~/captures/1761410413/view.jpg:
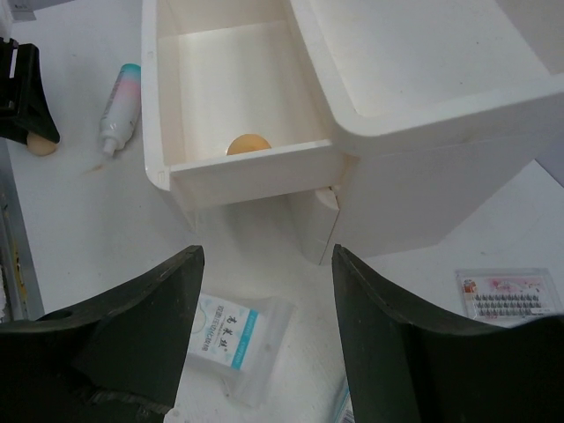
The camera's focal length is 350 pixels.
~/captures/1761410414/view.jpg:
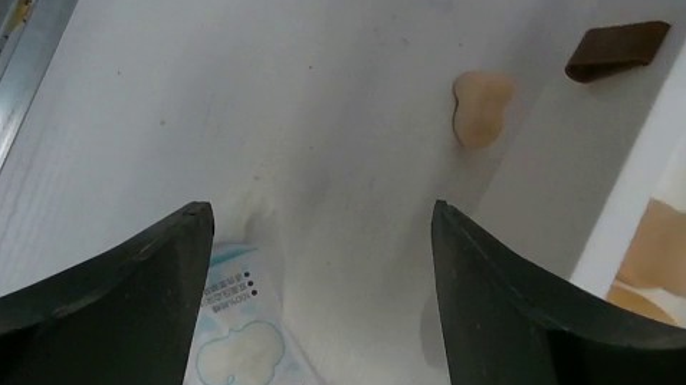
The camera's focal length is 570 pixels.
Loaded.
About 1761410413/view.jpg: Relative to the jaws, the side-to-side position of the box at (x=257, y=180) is 13 mm to the left.
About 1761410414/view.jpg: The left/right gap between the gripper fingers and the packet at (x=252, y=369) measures 43 mm to the left.
